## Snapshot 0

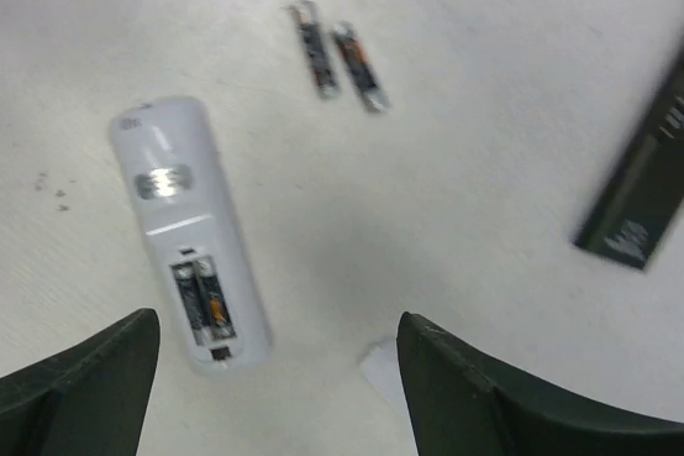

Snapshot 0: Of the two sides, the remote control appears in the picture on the left.
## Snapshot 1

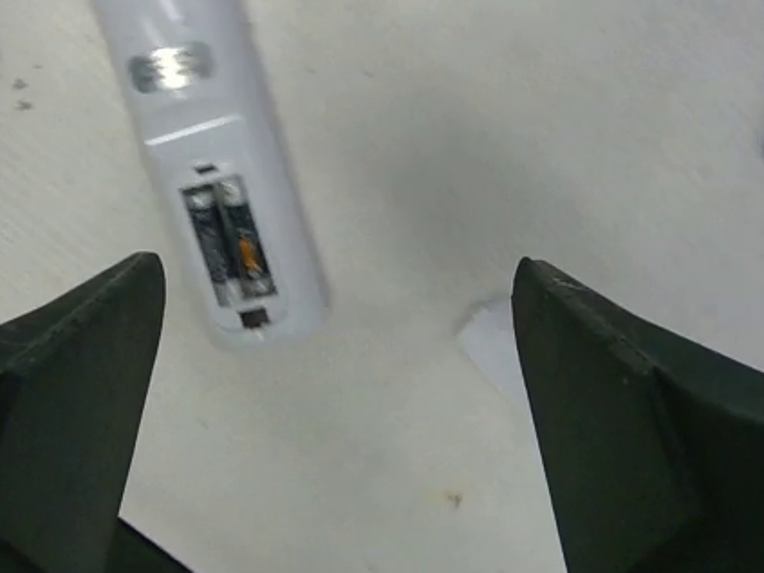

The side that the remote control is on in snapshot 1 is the left.
